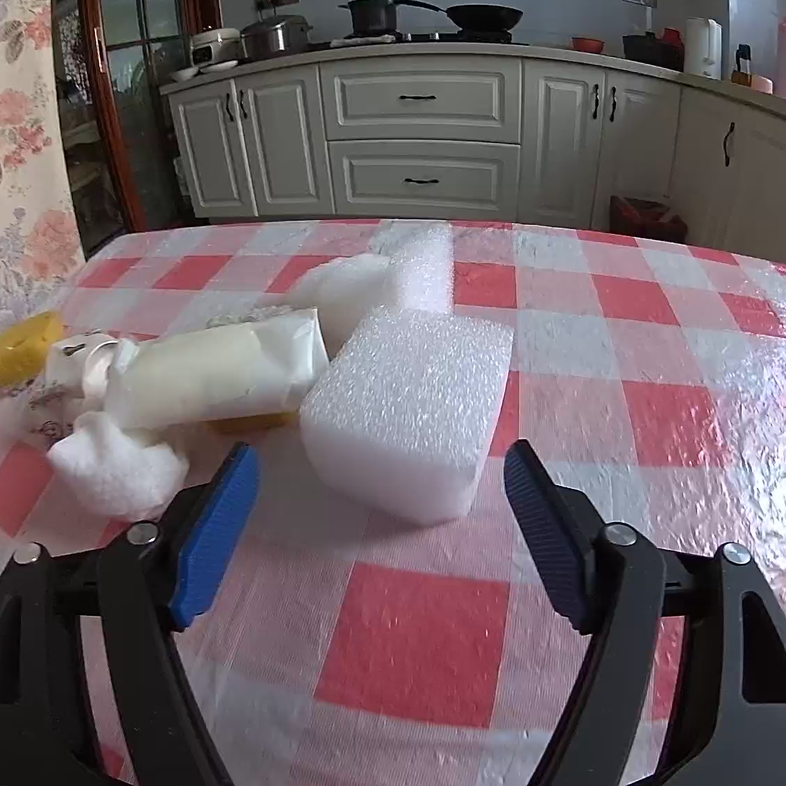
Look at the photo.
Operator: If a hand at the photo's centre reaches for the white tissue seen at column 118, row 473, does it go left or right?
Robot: Left.
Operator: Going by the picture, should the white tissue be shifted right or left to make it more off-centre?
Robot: Left.
